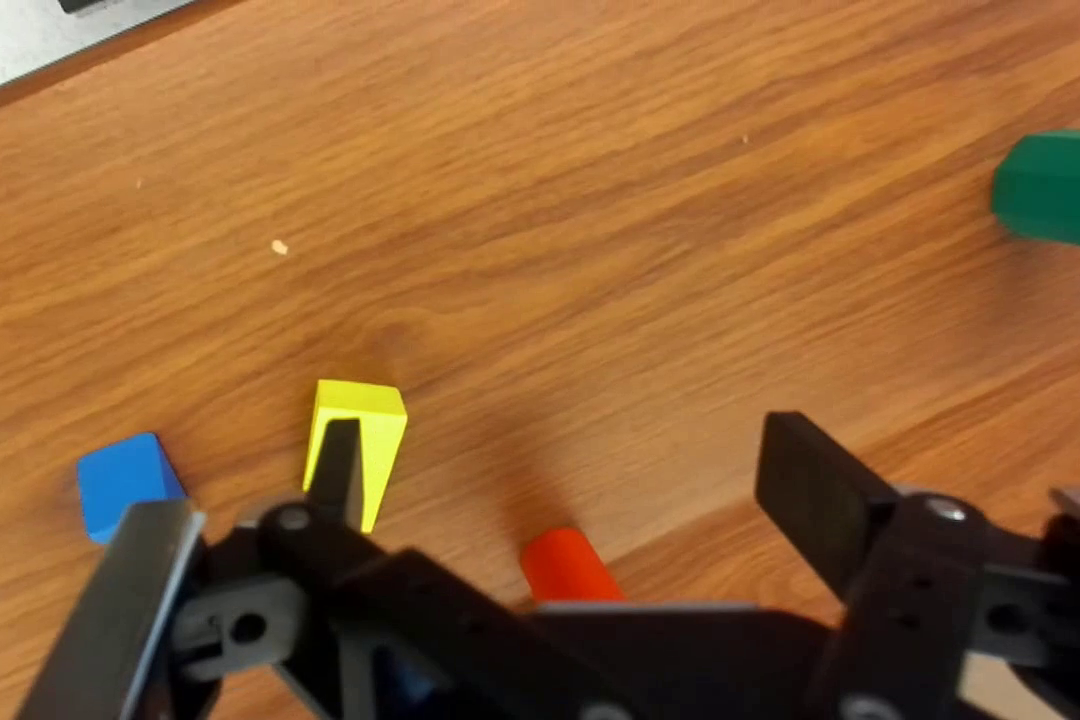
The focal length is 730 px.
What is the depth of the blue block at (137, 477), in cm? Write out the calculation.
Actual size ≈ 3.1 cm
Opposite edges: (82, 506), (168, 462)
Apparent size = √((168 − 82)² + (506 − 462)²) = 97 px
Distance from the camera = focal length × actual size ÷ apparent size = 730 × 3.1 ÷ 97 = 23.3 cm
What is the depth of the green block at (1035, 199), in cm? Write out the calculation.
Actual size ≈ 3.7 cm
Opposite edges: (1035, 134), (1035, 237)
Apparent size = 237 − 134 = 103 px
Distance from the camera = focal length × actual size ÷ apparent size = 730 × 3.7 ÷ 103 = 26.2 cm
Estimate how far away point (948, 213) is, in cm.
27.8
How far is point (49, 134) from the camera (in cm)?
22.0
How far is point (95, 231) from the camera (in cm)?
23.1
